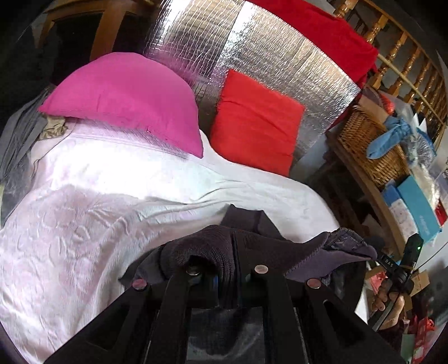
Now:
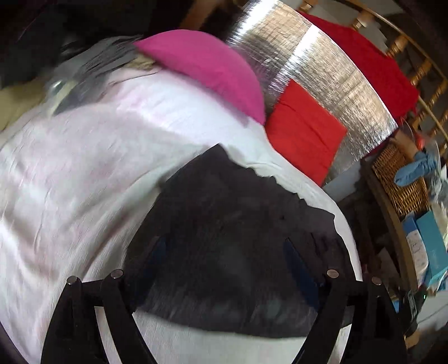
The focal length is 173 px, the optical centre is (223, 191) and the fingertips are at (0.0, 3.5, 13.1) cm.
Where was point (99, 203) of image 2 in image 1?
[81, 317]
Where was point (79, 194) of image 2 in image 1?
[62, 313]
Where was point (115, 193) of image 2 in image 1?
[87, 304]
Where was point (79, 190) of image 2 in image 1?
[60, 309]
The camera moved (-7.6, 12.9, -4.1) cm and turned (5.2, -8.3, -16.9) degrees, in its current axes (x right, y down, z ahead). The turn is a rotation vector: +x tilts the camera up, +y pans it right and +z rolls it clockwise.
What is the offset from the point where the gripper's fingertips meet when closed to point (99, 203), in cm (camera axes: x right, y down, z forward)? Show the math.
Same point in image 1: (81, 317)
Lens distortion: too large to triangulate
Depth ~ 20.9 cm
Right of the camera ~ -18.5 cm
Down from the camera ~ 1.8 cm
From the fingertips = (right, down, depth) - fingertips = (-18.5, 1.8, 20.9) - (0.0, 3.5, 13.1) = (-18.5, -1.7, 7.8) cm
Between the fingers? no
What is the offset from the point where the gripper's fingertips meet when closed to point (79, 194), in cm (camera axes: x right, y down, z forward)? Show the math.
Same point in image 1: (62, 313)
Lens distortion: too large to triangulate
Depth ~ 19.9 cm
Right of the camera ~ -22.3 cm
Down from the camera ~ 0.4 cm
From the fingertips = (right, down, depth) - fingertips = (-22.3, 0.4, 19.9) - (0.0, 3.5, 13.1) = (-22.3, -3.1, 6.8) cm
Between the fingers? no
